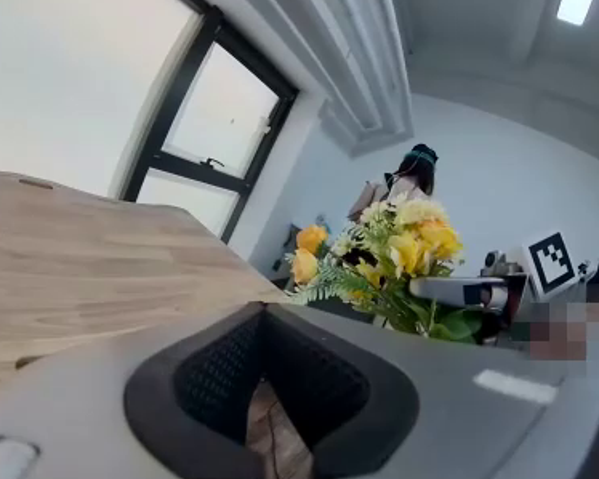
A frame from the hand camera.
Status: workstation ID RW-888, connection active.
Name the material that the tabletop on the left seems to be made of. Light-coloured wood
Is the spot at pixel (269,48) or is the flowers @ (394,257) the farther one from the camera? the spot at pixel (269,48)
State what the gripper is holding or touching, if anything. Nothing that can be seen
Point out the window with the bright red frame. The window is at the upper left, but its frame is black, not red.
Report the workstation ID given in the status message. The workstation ID is RW-888.
How much distance separates the camera from the spot at pixel (450,50)? 1.92 m
For this photo, is the spot at pixel (479,226) or the spot at pixel (220,298) closer to the camera? the spot at pixel (220,298)
